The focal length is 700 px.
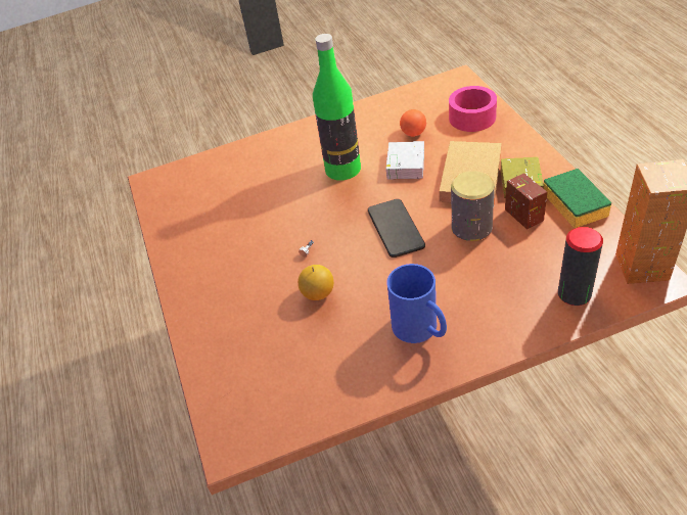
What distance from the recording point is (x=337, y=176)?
143.5cm

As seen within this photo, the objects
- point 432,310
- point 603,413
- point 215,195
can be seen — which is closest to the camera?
point 432,310

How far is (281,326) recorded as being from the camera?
3.918 feet

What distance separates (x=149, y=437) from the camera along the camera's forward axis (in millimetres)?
1801

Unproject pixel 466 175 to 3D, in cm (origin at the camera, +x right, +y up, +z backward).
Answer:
(21.6, 14.5, -124.0)

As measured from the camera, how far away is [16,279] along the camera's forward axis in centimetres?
227.1

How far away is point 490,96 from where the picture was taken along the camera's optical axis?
150.3 centimetres

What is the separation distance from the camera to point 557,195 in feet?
4.231

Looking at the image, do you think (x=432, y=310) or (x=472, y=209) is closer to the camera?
(x=432, y=310)

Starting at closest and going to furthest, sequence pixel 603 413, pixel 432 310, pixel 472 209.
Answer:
pixel 432 310
pixel 472 209
pixel 603 413

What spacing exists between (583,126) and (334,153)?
139.5cm

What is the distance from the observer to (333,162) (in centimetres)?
141.2

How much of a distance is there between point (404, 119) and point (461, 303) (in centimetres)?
48.0

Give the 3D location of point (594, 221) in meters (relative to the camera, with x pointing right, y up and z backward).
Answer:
(0.450, 0.065, -1.277)

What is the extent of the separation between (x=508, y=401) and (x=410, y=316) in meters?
0.785

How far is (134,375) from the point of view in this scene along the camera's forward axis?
76.59 inches

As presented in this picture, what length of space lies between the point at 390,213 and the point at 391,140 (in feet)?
0.780

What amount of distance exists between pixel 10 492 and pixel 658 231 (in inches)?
63.06

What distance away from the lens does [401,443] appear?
5.618ft

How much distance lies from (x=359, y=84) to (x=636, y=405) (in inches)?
65.25

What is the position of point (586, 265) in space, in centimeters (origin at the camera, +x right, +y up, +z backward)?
(36.8, -1.2, -107.9)

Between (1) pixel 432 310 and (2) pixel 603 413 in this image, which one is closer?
(1) pixel 432 310
